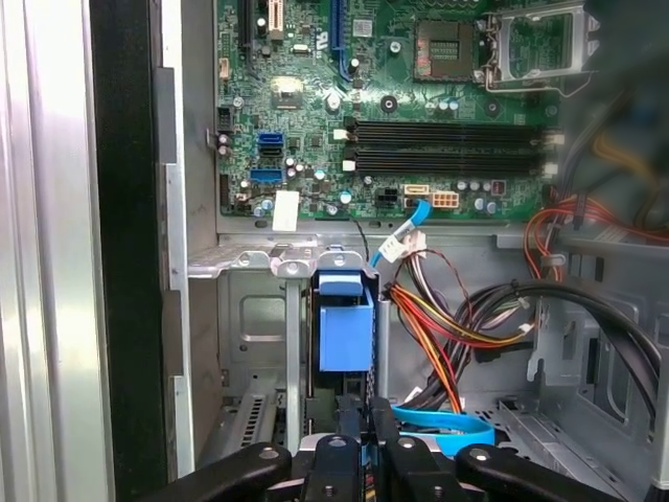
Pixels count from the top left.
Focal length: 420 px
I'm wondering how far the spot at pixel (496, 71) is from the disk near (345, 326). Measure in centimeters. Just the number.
23.2
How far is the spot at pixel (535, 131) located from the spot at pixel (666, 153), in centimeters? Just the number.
11.7
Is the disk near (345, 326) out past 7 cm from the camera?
Yes
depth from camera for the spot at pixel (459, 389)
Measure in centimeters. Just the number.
33.6
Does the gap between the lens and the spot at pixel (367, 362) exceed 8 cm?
Yes
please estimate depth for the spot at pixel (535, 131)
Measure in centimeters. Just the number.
29.4
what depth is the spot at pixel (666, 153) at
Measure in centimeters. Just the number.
31.7
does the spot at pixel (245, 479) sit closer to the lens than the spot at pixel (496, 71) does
Yes
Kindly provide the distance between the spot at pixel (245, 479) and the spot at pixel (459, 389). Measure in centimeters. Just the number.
27.7
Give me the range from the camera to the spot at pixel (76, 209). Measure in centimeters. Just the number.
30.8
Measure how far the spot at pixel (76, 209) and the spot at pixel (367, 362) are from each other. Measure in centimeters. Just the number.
26.3
